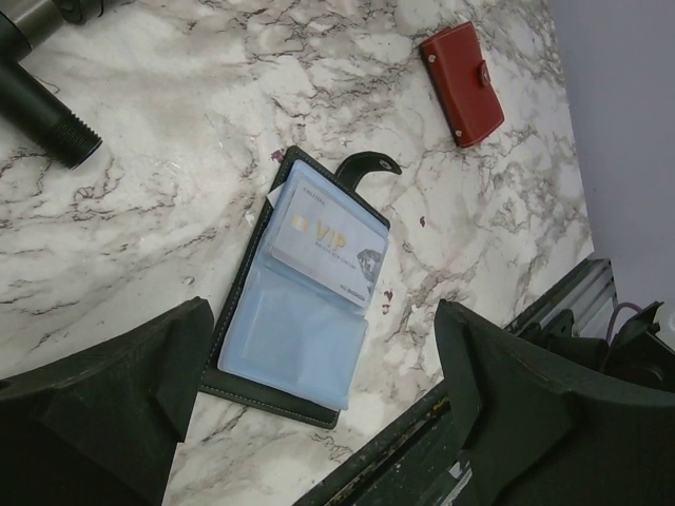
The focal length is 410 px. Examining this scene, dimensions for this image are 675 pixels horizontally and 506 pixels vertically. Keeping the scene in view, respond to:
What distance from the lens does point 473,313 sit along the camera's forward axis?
4.98 inches

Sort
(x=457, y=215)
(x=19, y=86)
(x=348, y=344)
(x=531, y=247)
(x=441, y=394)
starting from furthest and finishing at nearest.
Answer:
(x=531, y=247) > (x=457, y=215) > (x=441, y=394) > (x=348, y=344) > (x=19, y=86)

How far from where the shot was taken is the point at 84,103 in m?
0.19

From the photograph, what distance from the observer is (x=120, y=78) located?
0.20 metres

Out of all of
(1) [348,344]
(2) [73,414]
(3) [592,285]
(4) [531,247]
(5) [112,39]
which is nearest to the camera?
(2) [73,414]

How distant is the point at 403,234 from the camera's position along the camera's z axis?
34.3 cm

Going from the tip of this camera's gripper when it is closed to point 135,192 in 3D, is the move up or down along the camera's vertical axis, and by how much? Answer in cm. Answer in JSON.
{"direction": "up", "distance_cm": 5.1}

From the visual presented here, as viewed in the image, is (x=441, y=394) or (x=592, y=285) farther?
(x=592, y=285)

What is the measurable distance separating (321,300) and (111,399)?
7.15 inches

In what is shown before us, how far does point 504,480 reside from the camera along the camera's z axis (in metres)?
0.09

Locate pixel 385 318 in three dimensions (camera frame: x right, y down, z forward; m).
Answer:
(0.034, 0.047, 0.320)

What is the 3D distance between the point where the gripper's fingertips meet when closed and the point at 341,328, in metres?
0.13

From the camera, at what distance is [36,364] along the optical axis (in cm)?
17.1

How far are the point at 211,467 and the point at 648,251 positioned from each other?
72.5 cm

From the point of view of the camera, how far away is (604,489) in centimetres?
6.1

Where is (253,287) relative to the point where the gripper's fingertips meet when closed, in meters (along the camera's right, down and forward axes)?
(-0.043, -0.002, 0.088)

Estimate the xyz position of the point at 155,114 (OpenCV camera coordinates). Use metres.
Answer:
(-0.096, -0.074, 0.212)

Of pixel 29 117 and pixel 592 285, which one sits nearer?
pixel 29 117

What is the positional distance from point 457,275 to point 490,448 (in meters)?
0.30

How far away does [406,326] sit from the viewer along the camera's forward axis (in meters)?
0.34

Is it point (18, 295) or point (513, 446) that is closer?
point (513, 446)

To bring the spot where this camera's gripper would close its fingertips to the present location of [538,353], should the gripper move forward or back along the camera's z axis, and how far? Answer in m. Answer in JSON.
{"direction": "back", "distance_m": 0.055}

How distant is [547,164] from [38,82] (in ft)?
1.91

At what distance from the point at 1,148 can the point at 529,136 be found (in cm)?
54.7

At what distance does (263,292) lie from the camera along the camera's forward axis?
23.9cm

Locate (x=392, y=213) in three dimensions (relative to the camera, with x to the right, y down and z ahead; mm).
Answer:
(42, -36, 335)

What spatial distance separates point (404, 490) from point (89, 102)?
13.06 inches
